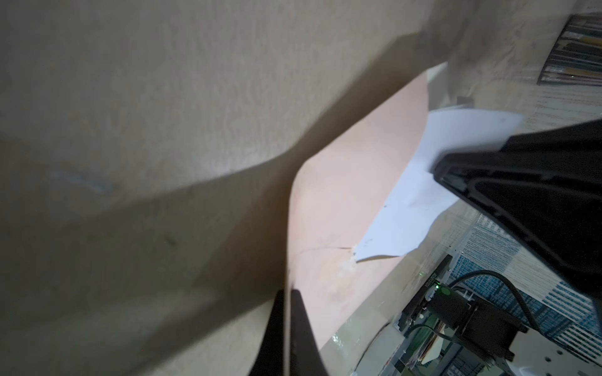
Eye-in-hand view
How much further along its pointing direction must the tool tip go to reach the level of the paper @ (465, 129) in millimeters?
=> 26 millimetres.
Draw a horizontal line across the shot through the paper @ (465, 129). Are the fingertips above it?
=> No.
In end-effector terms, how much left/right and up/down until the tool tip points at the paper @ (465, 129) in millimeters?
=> Right 75 millimetres, up 66 millimetres.
